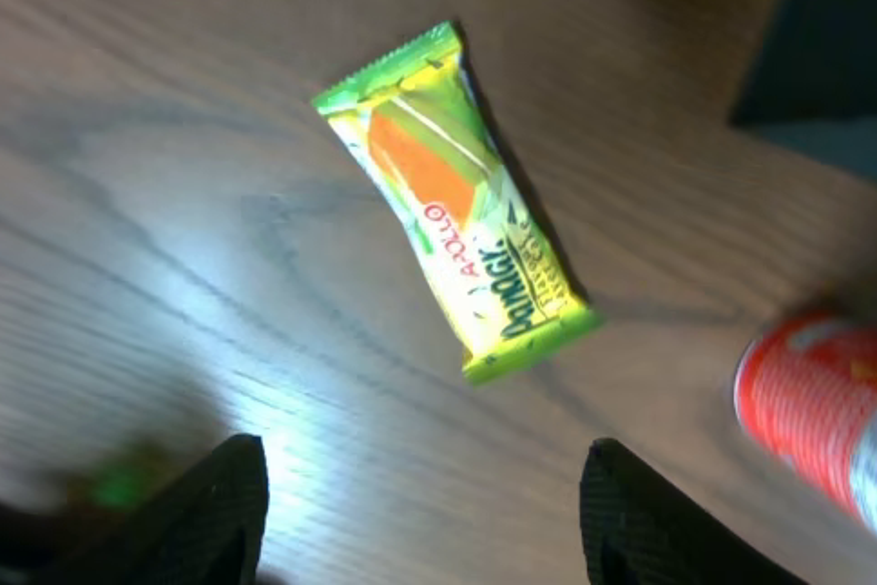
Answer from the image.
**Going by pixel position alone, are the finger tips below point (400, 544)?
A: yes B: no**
B

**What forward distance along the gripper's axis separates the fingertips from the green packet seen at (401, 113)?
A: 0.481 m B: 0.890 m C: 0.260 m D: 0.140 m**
D

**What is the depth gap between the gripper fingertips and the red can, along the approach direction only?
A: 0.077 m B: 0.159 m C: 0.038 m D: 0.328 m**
A

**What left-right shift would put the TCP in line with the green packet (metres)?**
0.006 m to the left

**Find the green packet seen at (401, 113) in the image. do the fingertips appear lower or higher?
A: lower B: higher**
A

